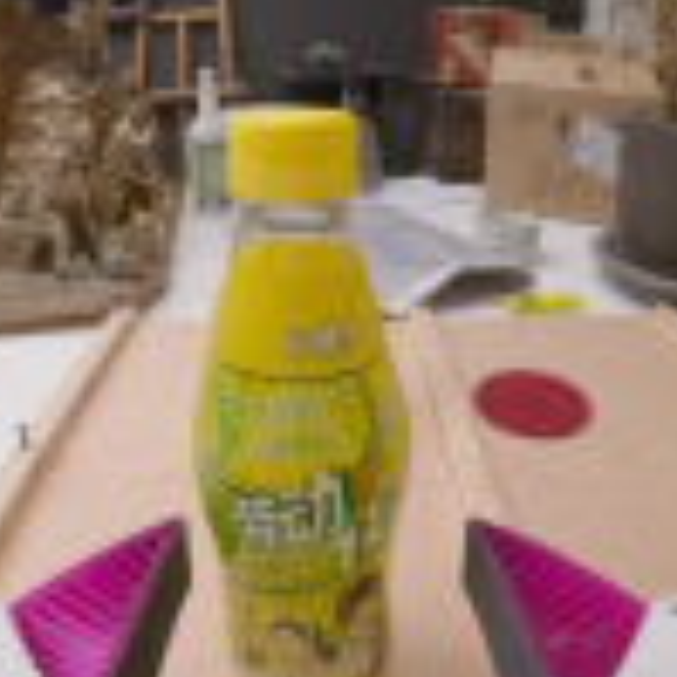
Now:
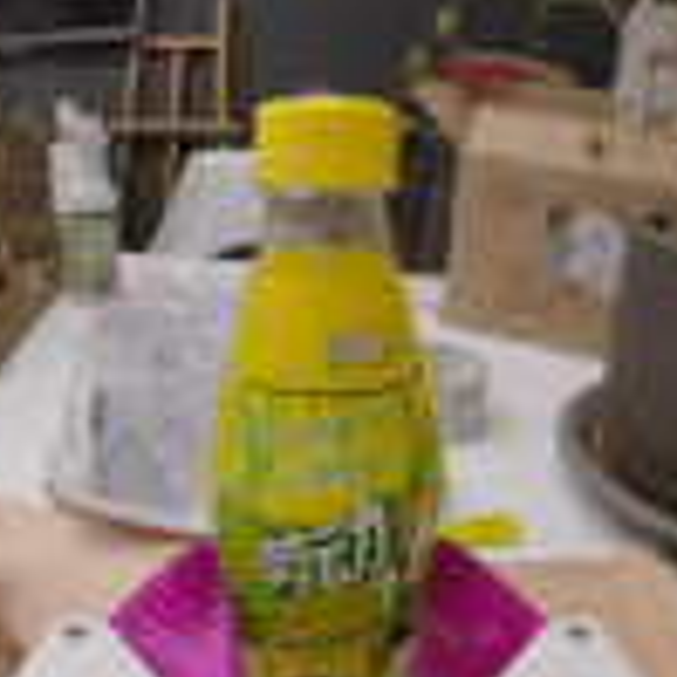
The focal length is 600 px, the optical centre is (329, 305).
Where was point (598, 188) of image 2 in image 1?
[592, 101]
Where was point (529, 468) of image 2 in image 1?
[577, 279]
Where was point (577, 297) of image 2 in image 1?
[584, 182]
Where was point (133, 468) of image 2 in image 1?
hidden
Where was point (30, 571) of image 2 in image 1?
hidden
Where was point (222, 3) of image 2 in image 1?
out of view
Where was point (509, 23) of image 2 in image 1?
out of view
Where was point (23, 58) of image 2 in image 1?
hidden
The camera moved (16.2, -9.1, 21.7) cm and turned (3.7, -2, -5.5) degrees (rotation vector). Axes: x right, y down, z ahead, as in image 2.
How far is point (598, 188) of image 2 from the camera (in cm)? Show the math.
In image 1: (592, 101)
Lens distortion: too large to triangulate
Depth by eye ~ 61.8 cm
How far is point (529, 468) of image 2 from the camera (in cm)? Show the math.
In image 1: (577, 279)
Lens distortion: too large to triangulate
Depth by eye ~ 45.6 cm
